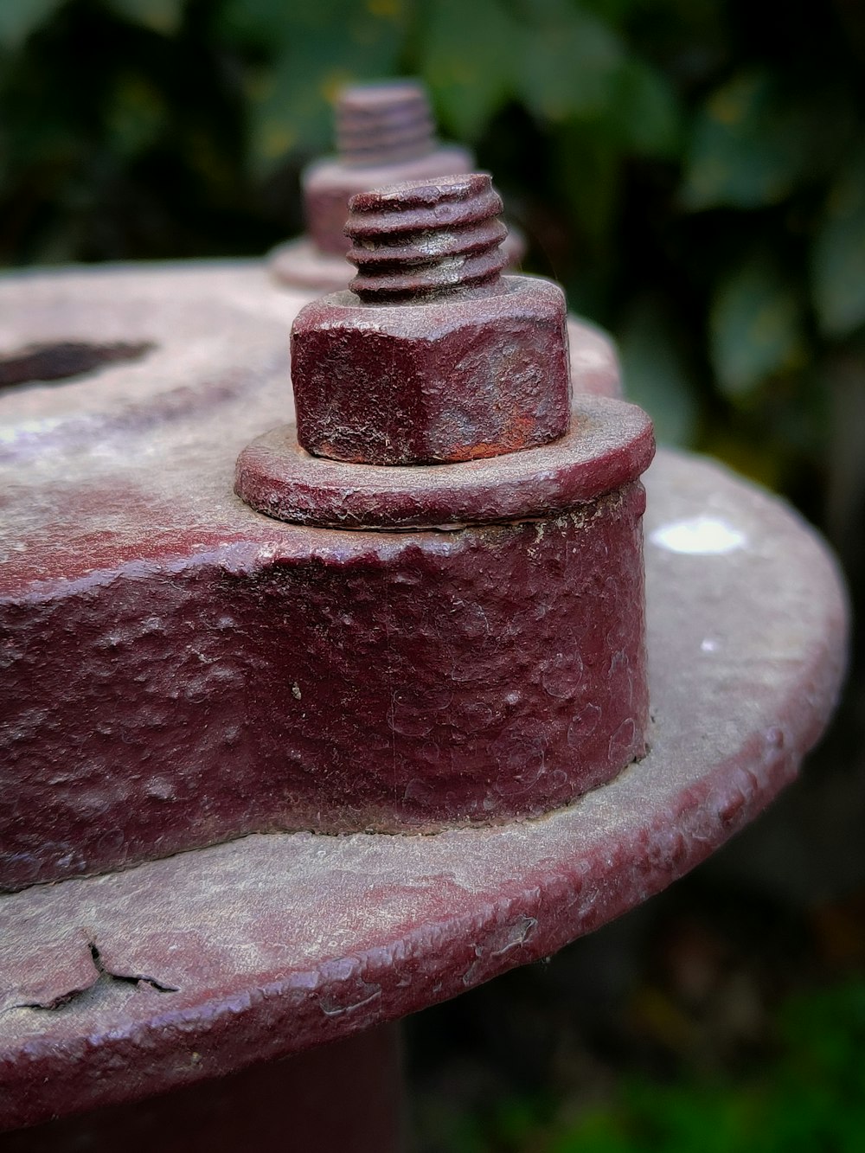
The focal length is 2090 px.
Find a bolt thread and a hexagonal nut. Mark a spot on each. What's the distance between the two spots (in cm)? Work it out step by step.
Bolt thread: at (426, 239), depth ~ 21.1 cm
Hexagonal nut: at (432, 376), depth ~ 20.6 cm
Gap in the image plane ~ 1.4 cm
Depth gap = 21.1 - 20.6 = 0.5 cm
Straight-line distance = sqrt(gap in the image plane**2 + depth gap**2) = sqrt(1.4**2 + 0.5**2) = 1.5 cm
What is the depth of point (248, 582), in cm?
20.6
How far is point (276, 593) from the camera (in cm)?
20.6
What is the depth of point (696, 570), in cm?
27.1
